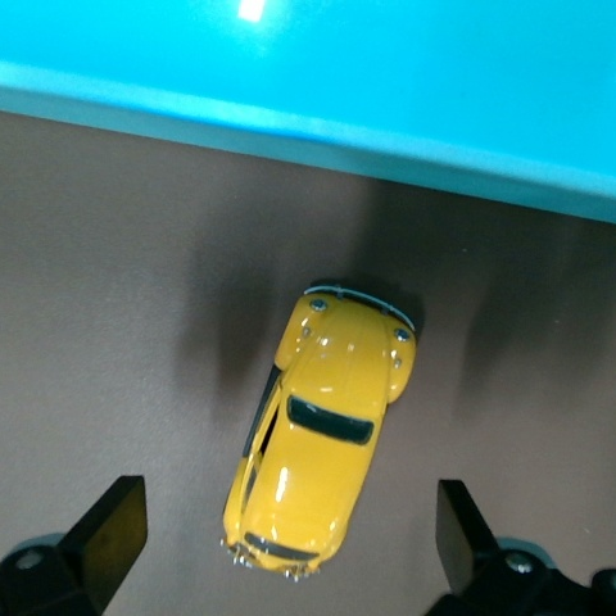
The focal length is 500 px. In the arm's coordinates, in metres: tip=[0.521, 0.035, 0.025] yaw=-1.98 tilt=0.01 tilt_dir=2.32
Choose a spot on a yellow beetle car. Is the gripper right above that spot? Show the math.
Yellow beetle car: pixel (324, 438)
Going straight down, the gripper lands at: (296, 487)
Offset right in the picture ≈ 0.009 m
Offset up in the picture ≈ 0.017 m
Picture right, in the arm's axes = (cos(yaw), sin(yaw)) = (cos(-1.98), sin(-1.98)) = (-0.398, -0.917)
Picture up, in the arm's axes = (-sin(yaw), cos(yaw)) = (0.917, -0.398)
Move = offset right × picture right + offset up × picture up = 0.009 × (-0.398, -0.917) + 0.017 × (0.917, -0.398) = (0.012, -0.015) m
Target = tip + move = (0.521, 0.035) + (0.012, -0.015) = (0.533, 0.020) m
Length of the move = √(0.012² + (-0.015)²) = 0.019 m
Lined up (within 0.02 m)? 0.019 < 0.02, so yes
